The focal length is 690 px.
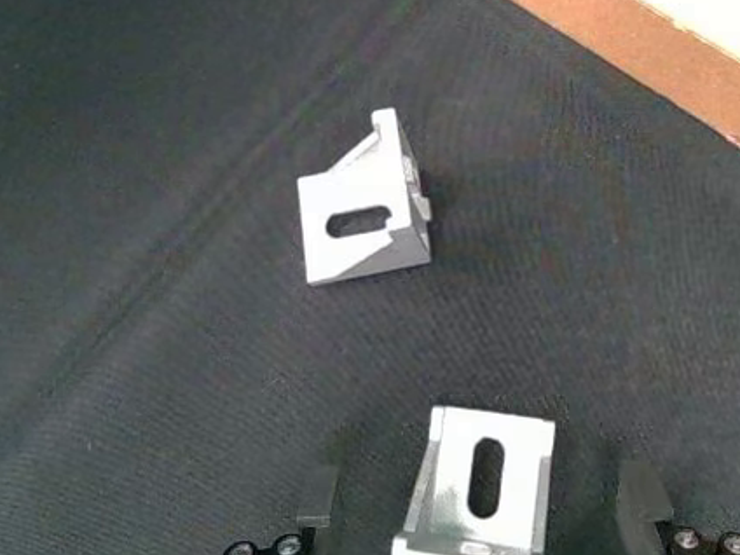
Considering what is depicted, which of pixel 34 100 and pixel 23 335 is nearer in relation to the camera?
pixel 23 335

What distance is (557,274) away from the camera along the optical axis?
207 mm

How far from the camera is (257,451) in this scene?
21.5 cm

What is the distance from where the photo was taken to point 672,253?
0.660ft

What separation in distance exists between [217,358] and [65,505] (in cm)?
6.5

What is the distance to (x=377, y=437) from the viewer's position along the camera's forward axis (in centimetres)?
20.8

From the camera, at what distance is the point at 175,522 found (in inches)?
8.51

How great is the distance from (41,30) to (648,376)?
9.97 inches

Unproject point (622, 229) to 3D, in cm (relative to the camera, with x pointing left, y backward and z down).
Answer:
(-7.8, -20.6, -1.5)

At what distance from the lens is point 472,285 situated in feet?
0.70

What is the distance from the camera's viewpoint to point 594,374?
0.20m

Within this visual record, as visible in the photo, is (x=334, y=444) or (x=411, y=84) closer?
(x=334, y=444)

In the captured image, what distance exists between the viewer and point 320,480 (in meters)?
0.16

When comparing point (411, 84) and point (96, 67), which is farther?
point (96, 67)

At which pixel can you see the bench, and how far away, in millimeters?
[82,184], 251 millimeters

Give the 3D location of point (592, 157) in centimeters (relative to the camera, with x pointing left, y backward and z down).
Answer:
(-7.1, -21.3, -3.8)

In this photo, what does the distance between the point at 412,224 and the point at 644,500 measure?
0.09m

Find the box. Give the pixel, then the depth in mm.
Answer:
[657,65], 201 mm

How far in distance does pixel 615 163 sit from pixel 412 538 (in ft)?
0.42
